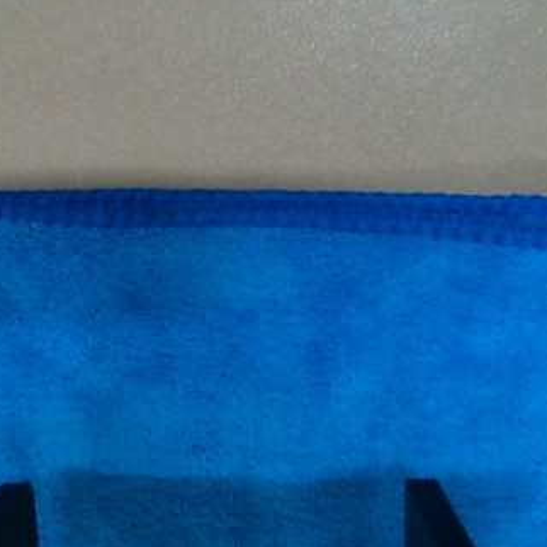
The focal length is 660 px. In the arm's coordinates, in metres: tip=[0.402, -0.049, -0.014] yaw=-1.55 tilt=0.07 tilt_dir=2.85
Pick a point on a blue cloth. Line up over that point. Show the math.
Blue cloth: at (216, 377)
Where the gripper would land: (220, 496)
Offset right in the image ~ 0.001 m
Offset up in the image ~ 0.036 m
Image right, in the arm's axes = (cos(yaw), sin(yaw)) = (cos(-1.55), sin(-1.55)) = (0.021, -1.000)
Image up, in the arm's axes = (-sin(yaw), cos(yaw)) = (1.000, 0.021)
Move = offset right * image right + offset up * image up = 0.001 * (0.021, -1.000) + 0.036 * (1.000, 0.021) = (0.036, 0.000) m
Goal = tip + move = (0.402, -0.049) + (0.036, 0.000) = (0.438, -0.049) m
Distance to move = sqrt(0.036**2 + 0.000**2) = 0.036 m
Lined up already (within 0.02 m)? 0.036 >= 0.02, so no
